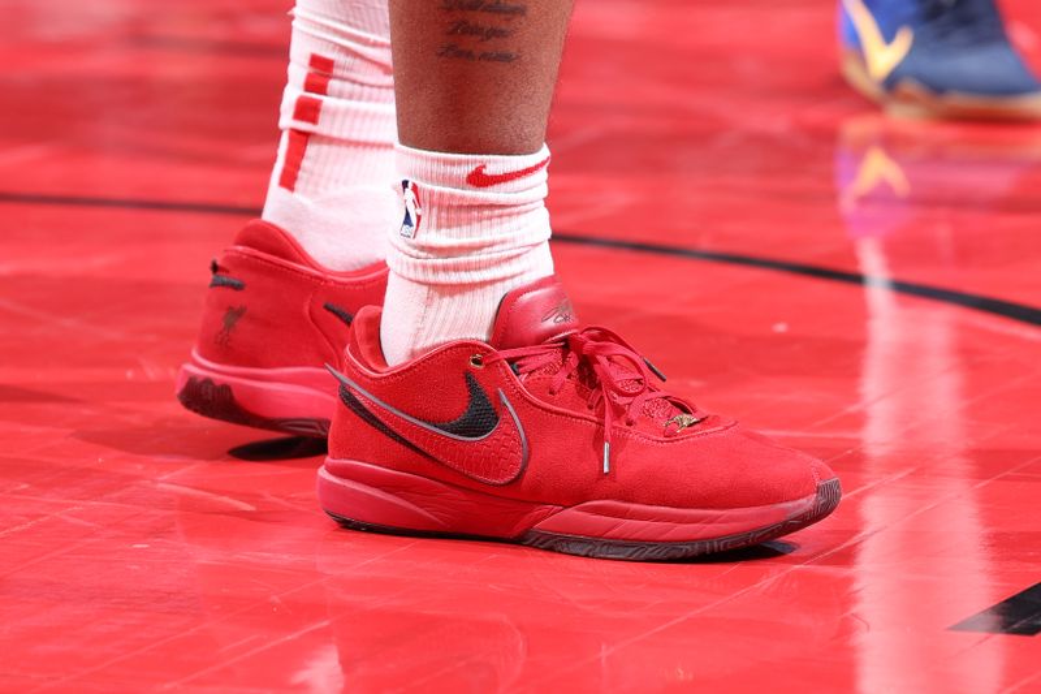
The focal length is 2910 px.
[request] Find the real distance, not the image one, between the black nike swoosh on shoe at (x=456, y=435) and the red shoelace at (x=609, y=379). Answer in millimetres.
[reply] The 3D distance between the black nike swoosh on shoe at (x=456, y=435) and the red shoelace at (x=609, y=379) comes to 103 millimetres.
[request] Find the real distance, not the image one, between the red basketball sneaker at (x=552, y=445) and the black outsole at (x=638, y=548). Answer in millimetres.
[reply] The 3D distance between the red basketball sneaker at (x=552, y=445) and the black outsole at (x=638, y=548) comes to 84 millimetres.
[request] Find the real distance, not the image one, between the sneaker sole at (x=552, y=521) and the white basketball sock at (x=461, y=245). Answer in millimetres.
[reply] The 3D distance between the sneaker sole at (x=552, y=521) and the white basketball sock at (x=461, y=245) comes to 182 millimetres.
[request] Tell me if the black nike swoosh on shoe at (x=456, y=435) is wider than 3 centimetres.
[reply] yep
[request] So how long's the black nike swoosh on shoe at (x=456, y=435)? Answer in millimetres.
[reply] The longest measurement of the black nike swoosh on shoe at (x=456, y=435) is around 121 millimetres.
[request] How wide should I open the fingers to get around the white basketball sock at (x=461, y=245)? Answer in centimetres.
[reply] In reality, the white basketball sock at (x=461, y=245) is 9.3 centimetres wide.
